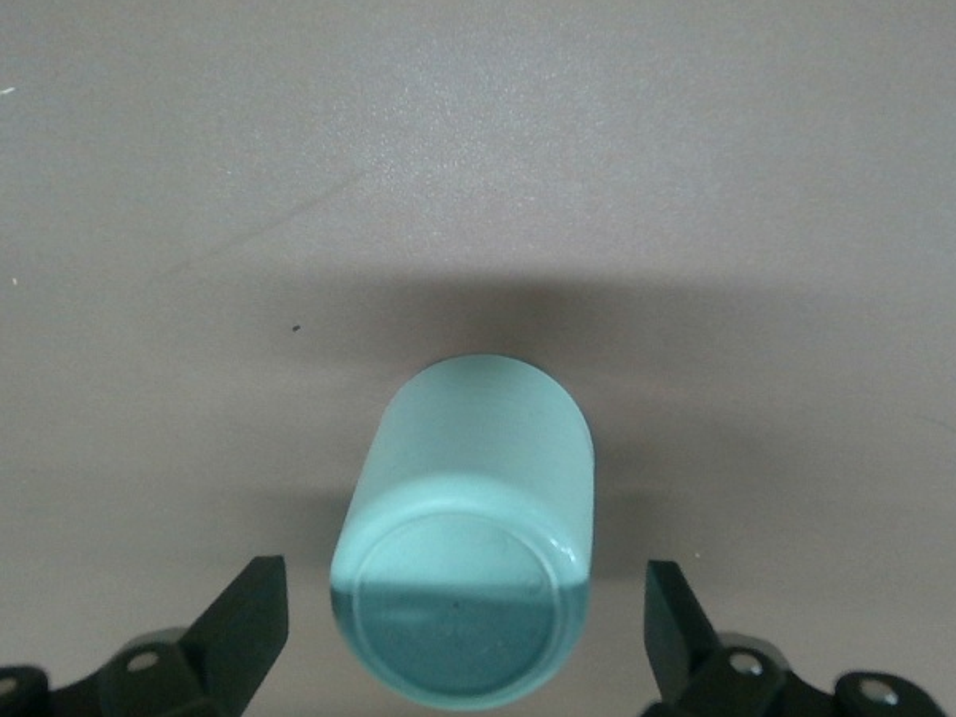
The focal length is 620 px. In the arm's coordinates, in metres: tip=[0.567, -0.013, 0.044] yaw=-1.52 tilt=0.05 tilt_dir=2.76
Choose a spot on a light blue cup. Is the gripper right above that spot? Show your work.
Light blue cup: pixel (462, 563)
Where the gripper would land: (472, 576)
Offset right in the picture ≈ 0.000 m
Offset up in the picture ≈ 0.022 m
Picture right, in the arm's axes = (cos(yaw), sin(yaw)) = (cos(-1.52), sin(-1.52)) = (0.051, -0.999)
Picture up, in the arm's axes = (-sin(yaw), cos(yaw)) = (0.999, 0.051)
Move = offset right · picture right + offset up · picture up = 0.000 · (0.051, -0.999) + 0.022 · (0.999, 0.051) = (0.022, 0.001) m
New position = tip + move = (0.567, -0.013) + (0.022, 0.001) = (0.589, -0.012) m
Distance to move = √(0.022² + 0.001²) = 0.022 m
Lined up (within 0.02 m)? 0.022 ≥ 0.02, so no
